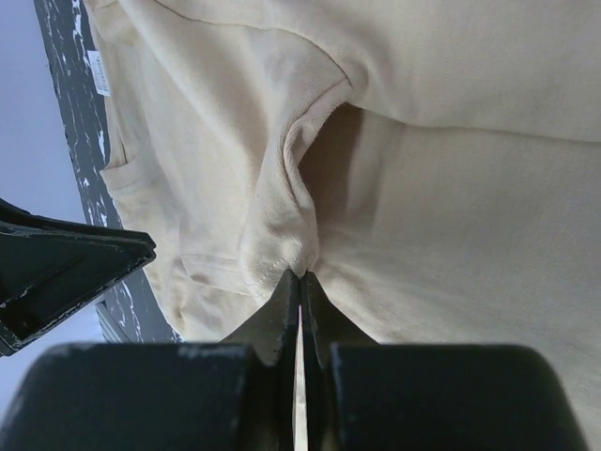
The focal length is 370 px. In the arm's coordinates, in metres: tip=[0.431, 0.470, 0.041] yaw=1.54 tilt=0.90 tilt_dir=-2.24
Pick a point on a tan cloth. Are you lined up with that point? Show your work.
Tan cloth: at (437, 197)
Where the gripper would land if lowered straight down: (332, 261)
Gap right in the image ≈ 0.042 m
Gap up in the image ≈ 0.037 m
Image right, in the arm's axes = (cos(yaw), sin(yaw)) = (cos(1.54), sin(1.54)) = (0.031, 1.000)
Image up, in the arm's axes = (-sin(yaw), cos(yaw)) = (-1.000, 0.031)
Move = gap right × image right + gap up × image up = 0.042 × (0.031, 1.000) + 0.037 × (-1.000, 0.031) = (-0.036, 0.043) m
Goal = tip + move = (0.431, 0.470) + (-0.036, 0.043) = (0.395, 0.513) m
Length of the move = √((-0.036)² + 0.043²) = 0.056 m
Lined up (within 0.02 m)? 0.056 ≥ 0.02, so no
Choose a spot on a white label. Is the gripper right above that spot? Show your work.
White label: at (100, 82)
Where the gripper would land if lowered straight down: (332, 261)
Gap right in the image ≈ -0.233 m
Gap up in the image ≈ 0.076 m
Image right, in the arm's axes = (cos(yaw), sin(yaw)) = (cos(1.54), sin(1.54)) = (0.031, 1.000)
Image up, in the arm's axes = (-sin(yaw), cos(yaw)) = (-1.000, 0.031)
Move = gap right × image right + gap up × image up = -0.233 × (0.031, 1.000) + 0.076 × (-1.000, 0.031) = (-0.083, -0.231) m
Goal = tip + move = (0.431, 0.470) + (-0.083, -0.231) = (0.348, 0.239) m
Length of the move = √((-0.083)² + (-0.231)²) = 0.245 m
Lined up (within 0.02 m)? 0.245 ≥ 0.02, so no
